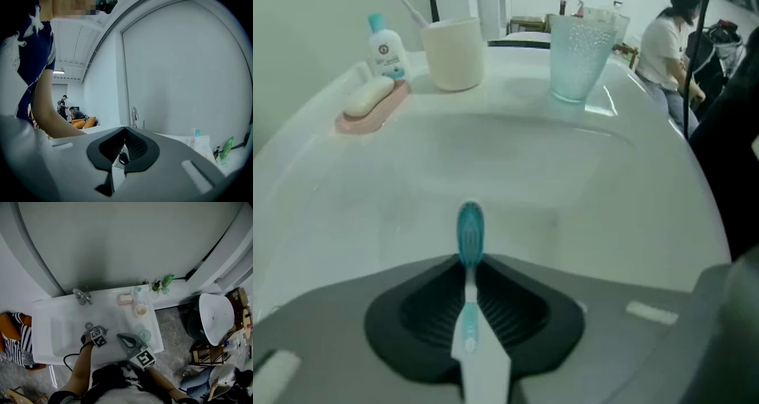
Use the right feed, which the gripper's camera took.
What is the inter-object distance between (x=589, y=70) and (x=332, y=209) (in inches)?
13.18

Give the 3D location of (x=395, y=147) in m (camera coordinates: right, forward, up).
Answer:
(-0.129, 0.169, 0.063)

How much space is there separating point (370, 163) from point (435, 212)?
0.335ft

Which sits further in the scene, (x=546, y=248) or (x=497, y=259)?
(x=546, y=248)

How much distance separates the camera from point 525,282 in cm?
7.7

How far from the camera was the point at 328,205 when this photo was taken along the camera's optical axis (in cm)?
12.8

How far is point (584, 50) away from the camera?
140 millimetres

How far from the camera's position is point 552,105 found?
20.0cm

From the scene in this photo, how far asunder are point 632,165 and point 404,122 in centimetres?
27.2

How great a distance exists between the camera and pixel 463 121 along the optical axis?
187mm

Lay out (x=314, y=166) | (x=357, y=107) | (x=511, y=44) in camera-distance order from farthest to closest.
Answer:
(x=511, y=44), (x=357, y=107), (x=314, y=166)

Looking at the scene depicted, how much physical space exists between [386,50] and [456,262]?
1.085 ft

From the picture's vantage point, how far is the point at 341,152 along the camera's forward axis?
0.481 feet

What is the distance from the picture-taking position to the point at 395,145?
0.17m

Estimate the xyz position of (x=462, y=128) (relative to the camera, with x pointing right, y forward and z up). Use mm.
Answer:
(-50, 188, 88)

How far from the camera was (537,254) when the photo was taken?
214 millimetres

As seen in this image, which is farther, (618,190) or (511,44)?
(511,44)

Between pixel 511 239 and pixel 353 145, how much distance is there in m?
0.24

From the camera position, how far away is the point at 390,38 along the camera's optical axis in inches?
6.27

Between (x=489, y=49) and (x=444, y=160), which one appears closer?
(x=444, y=160)

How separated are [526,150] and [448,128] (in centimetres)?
9.7

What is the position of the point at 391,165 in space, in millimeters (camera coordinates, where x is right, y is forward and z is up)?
(-131, 168, 39)

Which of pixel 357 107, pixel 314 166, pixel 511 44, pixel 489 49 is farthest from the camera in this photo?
pixel 511 44
